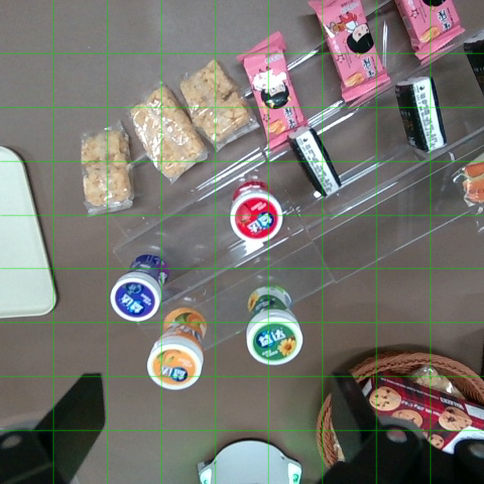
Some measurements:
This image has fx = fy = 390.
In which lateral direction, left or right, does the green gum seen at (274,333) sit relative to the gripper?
right
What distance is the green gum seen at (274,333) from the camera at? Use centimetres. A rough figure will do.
38
